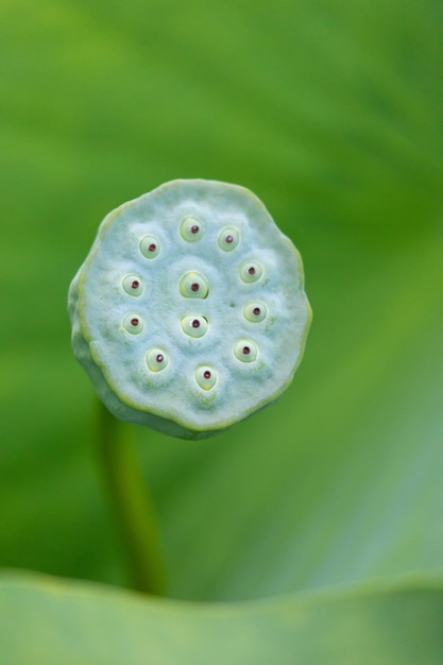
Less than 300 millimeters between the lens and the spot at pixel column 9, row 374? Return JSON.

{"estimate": false}

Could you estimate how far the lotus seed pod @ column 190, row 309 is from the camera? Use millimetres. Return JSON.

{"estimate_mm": 421}

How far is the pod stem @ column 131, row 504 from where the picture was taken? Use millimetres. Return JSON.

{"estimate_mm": 487}

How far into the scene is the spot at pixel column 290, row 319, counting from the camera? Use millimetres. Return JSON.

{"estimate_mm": 429}

